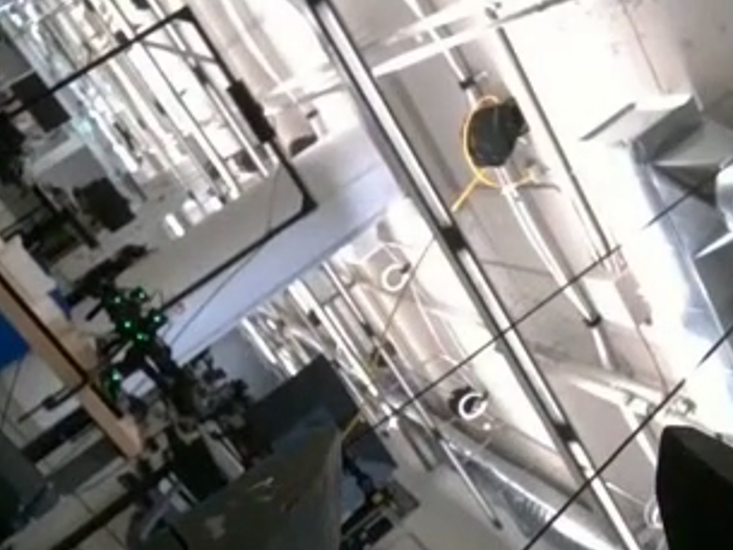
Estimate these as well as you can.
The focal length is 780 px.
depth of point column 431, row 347 Point column 431, row 347 sits about 548.3 centimeters away.
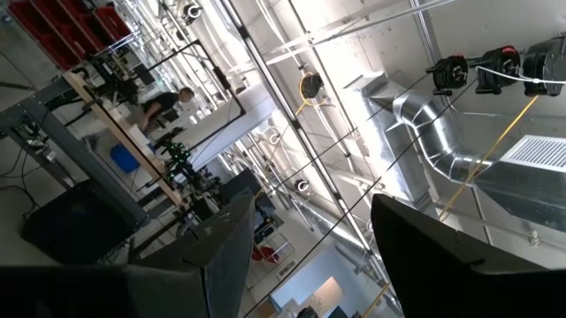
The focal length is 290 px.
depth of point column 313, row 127 Point column 313, row 127 sits about 469.2 centimeters away.
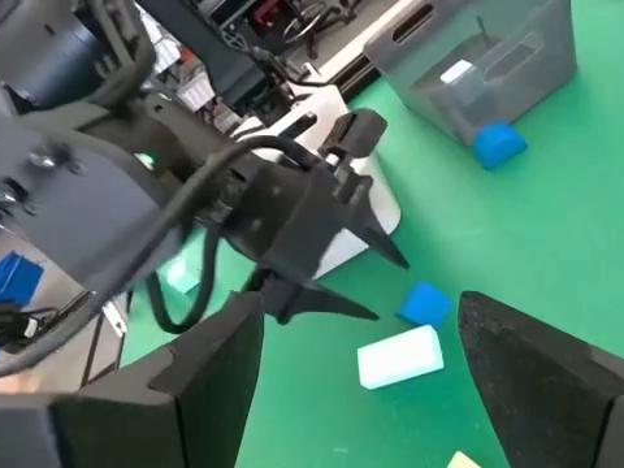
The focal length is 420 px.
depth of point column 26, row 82 Point column 26, row 82 sits about 19.8 centimeters away.
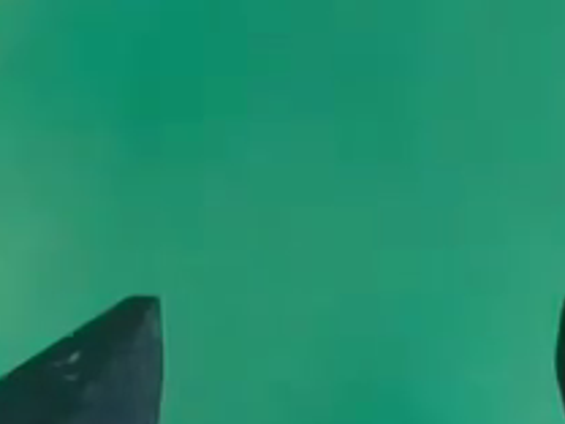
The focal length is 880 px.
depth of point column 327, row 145 Point column 327, row 145 sits about 17.9 centimeters away.
